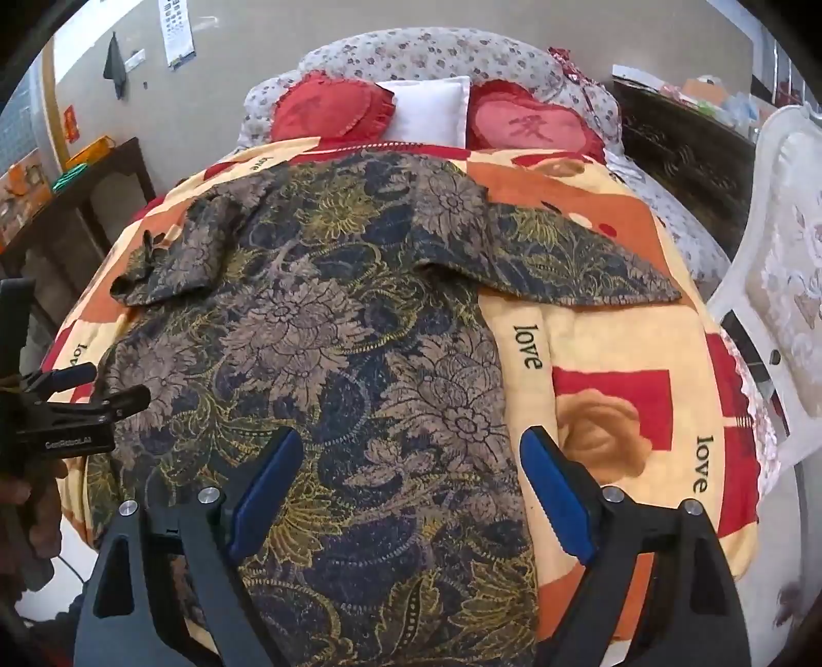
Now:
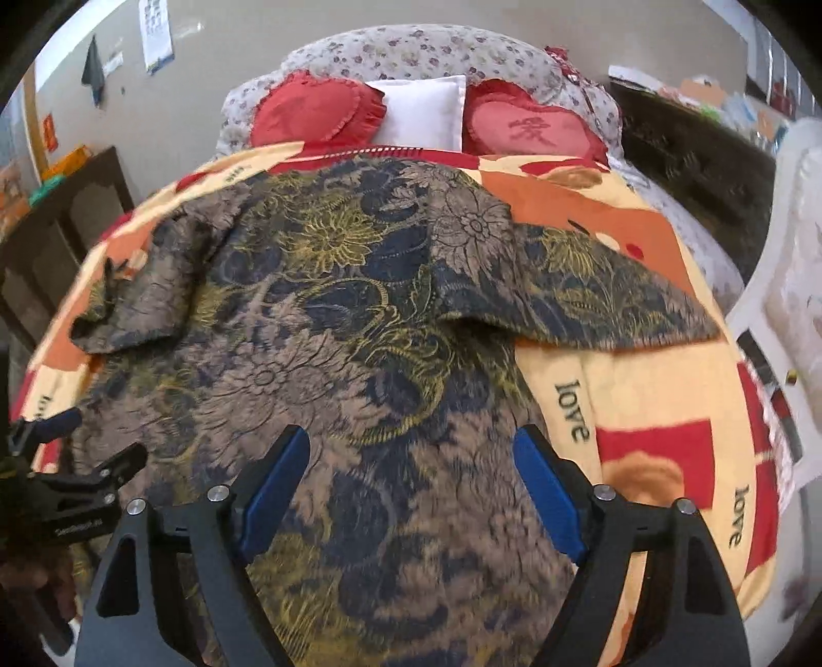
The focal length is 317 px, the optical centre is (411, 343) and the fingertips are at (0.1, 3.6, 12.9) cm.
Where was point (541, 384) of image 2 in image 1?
[500, 323]
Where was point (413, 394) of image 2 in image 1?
[392, 321]
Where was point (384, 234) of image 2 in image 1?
[381, 210]
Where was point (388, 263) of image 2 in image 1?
[383, 232]
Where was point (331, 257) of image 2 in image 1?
[339, 227]
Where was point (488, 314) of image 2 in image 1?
[452, 262]
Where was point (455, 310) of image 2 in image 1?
[425, 257]
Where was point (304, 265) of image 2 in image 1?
[316, 234]
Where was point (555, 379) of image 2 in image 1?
[514, 322]
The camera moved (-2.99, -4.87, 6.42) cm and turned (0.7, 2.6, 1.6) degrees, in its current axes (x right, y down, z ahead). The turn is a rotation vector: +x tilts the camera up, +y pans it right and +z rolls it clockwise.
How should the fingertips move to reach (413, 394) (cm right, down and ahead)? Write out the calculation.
Same point in image 1: (392, 321)
Lens distortion: small
Corrected for the turn = (392, 321) rotated by (-0.7, -2.6, -1.6) degrees = (377, 326)
Disparity in y = 326 - 394 = -68 px
Pixels from centre = 326 - 343 = -17 px
Depth = (focal length × move down - pixels from centre × move ahead) / disparity = (317 × (-4.87) - (-17) × 6.42) / (-68) = (-1543.79 - (-109.14)) / (-68) = -1434.65 / (-68) = 21.1 cm
Right of the camera = (x - centre x) × depth / focal length = (413 - 411) × 21.1 / 317 = 0.1 cm
Down from the camera = (y - centre y) × depth / focal length = (394 - 343) × 21.1 / 317 = 3.4 cm
Offset = (right, down, depth) - fingertips = (0.1, 3.4, 21.1) - (0.1, 3.6, 12.9) = (0.0, -0.2, 8.2) cm
Would the fingertips close on that exact spot? no
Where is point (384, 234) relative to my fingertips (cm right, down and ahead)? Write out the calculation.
Same point in image 1: (381, 210)
Lens distortion: too large to triangulate
Depth by eye ≈ 27.5 cm
Right of the camera ≈ -2.5 cm
Down from the camera ≈ -10.0 cm
Offset = (right, down, depth) - fingertips = (-2.5, -10.0, 27.5) - (0.1, 3.6, 12.9) = (-2.6, -13.6, 14.6) cm
Would the fingertips close on that exact spot? no
